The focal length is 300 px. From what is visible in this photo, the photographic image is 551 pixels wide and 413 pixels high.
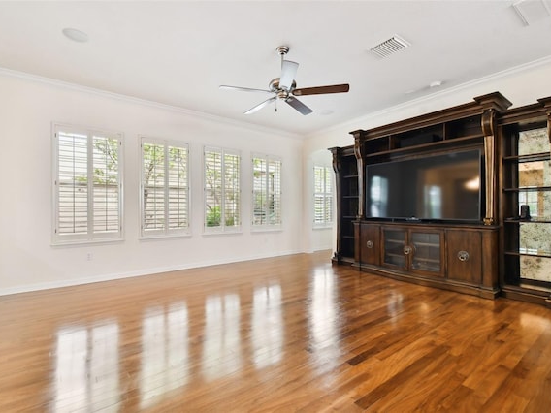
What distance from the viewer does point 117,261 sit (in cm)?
486

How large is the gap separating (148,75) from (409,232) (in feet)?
14.9

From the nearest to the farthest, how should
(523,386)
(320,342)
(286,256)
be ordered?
(523,386) → (320,342) → (286,256)

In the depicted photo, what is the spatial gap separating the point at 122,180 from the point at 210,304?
9.16ft

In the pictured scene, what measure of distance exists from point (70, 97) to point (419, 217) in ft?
18.8

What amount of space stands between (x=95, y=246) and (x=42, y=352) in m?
2.58

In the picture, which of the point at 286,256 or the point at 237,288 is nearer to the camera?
the point at 237,288

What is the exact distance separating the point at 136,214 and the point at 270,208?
2.99 metres

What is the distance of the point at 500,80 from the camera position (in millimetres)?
4337

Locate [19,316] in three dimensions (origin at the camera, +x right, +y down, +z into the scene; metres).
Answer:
(-2.76, 1.19, 3.11)

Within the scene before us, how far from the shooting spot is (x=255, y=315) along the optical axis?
3168 millimetres

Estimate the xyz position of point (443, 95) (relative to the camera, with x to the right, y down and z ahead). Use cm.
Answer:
(274, -181, 493)

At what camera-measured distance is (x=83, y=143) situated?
4576 mm

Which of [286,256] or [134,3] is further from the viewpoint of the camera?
[286,256]

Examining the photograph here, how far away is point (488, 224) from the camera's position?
3.90m

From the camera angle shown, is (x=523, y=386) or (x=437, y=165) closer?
(x=523, y=386)

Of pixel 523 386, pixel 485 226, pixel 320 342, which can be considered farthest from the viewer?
pixel 485 226

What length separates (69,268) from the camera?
4419 mm

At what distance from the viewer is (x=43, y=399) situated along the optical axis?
5.72 ft

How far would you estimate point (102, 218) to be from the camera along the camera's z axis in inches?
185

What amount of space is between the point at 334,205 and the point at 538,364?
6.16 meters

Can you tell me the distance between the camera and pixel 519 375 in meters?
2.08

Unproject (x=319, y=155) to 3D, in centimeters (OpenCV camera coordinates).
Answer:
(114, -132, 774)
